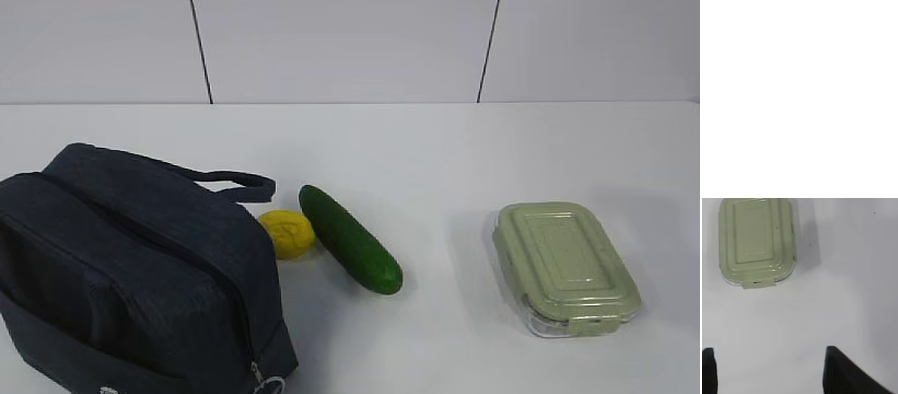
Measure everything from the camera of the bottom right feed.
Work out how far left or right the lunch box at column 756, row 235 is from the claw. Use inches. left 0.4 in
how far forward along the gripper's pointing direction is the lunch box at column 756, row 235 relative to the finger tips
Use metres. ~0.268 m
